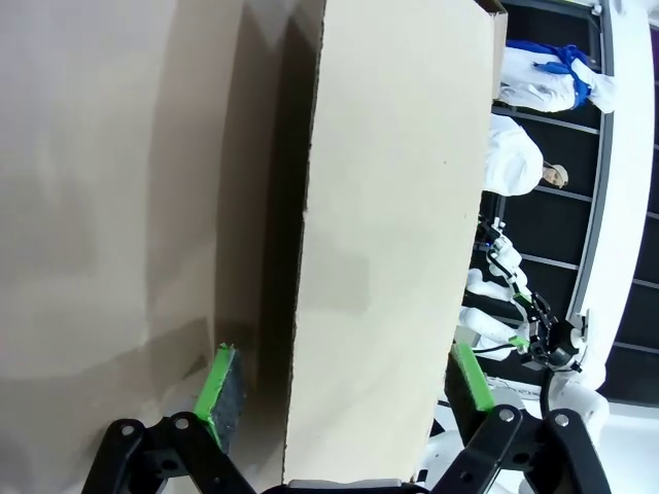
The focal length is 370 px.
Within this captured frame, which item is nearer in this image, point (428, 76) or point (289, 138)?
point (428, 76)

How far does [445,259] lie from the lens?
193 mm

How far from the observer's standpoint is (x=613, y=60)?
3121 millimetres

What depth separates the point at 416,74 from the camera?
14.8 cm

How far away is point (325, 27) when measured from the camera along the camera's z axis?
11.5 centimetres

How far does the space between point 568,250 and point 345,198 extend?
4836 millimetres

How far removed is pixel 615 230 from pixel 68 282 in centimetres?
491.2

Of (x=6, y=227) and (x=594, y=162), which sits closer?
(x=6, y=227)

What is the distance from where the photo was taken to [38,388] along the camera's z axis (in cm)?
7.8

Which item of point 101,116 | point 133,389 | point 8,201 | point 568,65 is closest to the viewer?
point 8,201

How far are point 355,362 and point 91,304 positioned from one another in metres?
0.114

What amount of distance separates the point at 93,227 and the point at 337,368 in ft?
0.369

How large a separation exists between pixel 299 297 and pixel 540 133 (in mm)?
4715

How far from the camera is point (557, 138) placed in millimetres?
3754

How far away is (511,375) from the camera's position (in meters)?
4.595

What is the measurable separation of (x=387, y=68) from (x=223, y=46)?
2.58 inches

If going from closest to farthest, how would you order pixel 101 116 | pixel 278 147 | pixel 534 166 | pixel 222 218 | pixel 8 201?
1. pixel 8 201
2. pixel 101 116
3. pixel 222 218
4. pixel 278 147
5. pixel 534 166

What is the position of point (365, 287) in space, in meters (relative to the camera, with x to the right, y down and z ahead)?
(0.015, 0.015, 0.156)

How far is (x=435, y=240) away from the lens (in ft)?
0.598

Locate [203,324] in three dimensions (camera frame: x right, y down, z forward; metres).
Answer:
(-0.053, 0.030, 0.148)

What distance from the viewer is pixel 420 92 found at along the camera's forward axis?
15.2cm

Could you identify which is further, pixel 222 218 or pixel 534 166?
pixel 534 166

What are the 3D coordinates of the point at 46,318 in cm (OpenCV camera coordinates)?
(-7.7, 1.8, 8.0)
